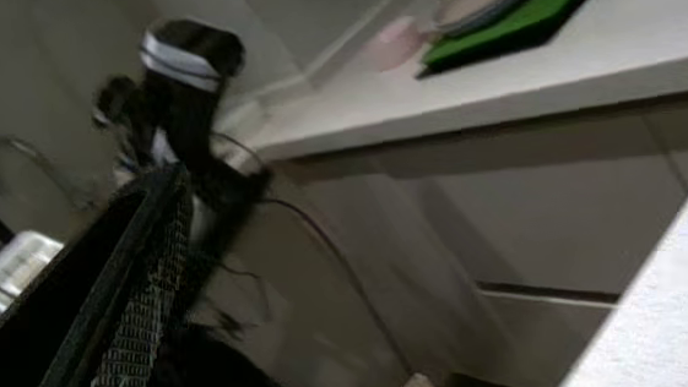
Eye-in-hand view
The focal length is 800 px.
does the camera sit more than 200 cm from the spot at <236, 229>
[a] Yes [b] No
b
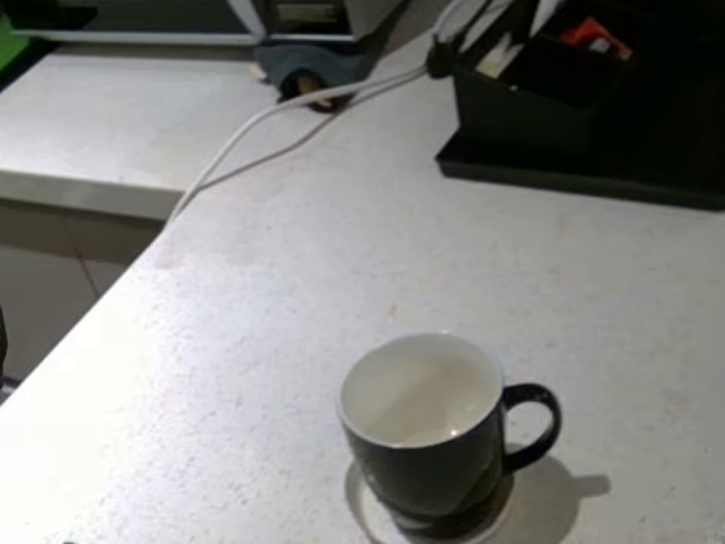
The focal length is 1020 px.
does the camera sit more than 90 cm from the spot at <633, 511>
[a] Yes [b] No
b
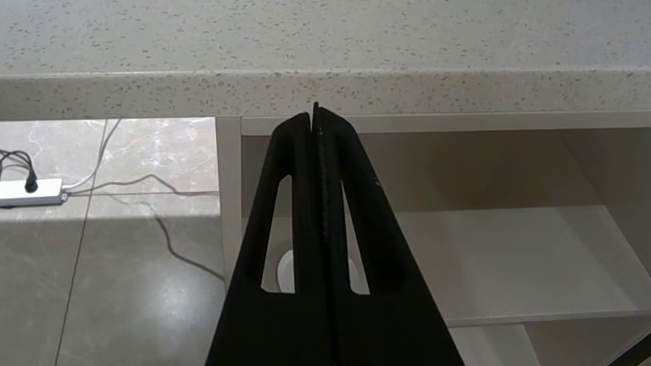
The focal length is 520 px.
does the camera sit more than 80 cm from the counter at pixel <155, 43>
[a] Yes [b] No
b
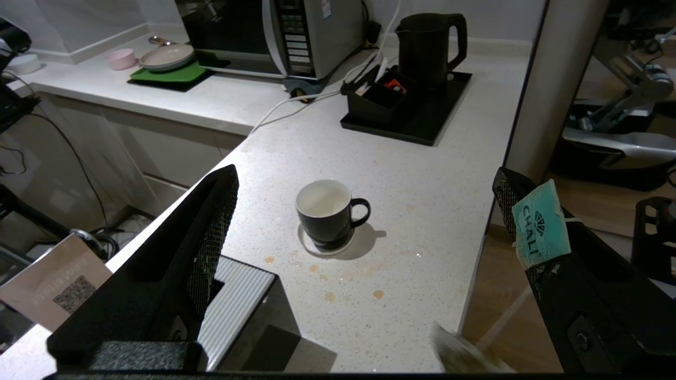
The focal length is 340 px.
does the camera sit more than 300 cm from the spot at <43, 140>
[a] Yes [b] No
b
